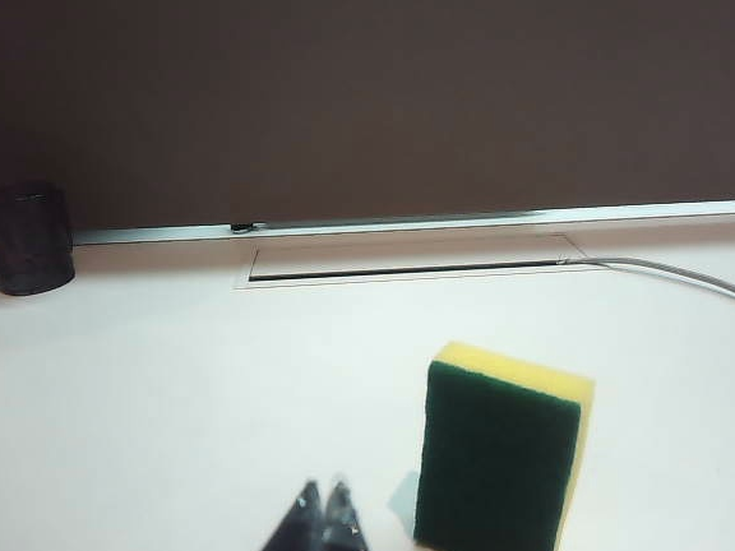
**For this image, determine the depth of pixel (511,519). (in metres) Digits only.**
0.274

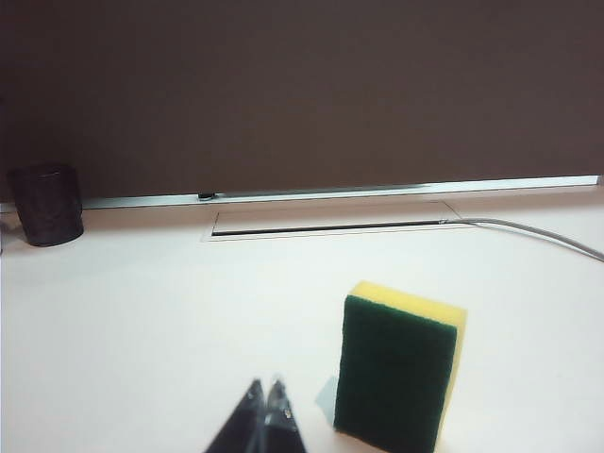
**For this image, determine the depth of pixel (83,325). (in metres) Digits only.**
0.430

